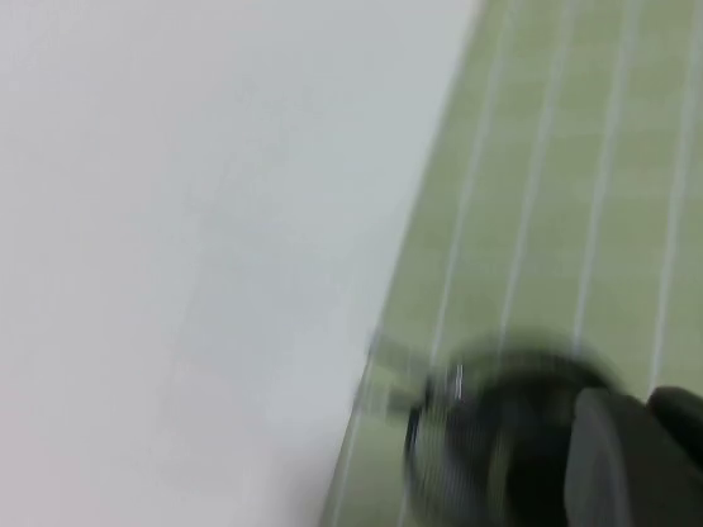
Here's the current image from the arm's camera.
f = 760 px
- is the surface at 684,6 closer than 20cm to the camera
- nope
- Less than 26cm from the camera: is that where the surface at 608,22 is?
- nope
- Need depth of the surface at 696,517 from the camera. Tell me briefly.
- Somewhere near 7.3cm.
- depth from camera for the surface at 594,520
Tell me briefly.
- About 9.9cm.
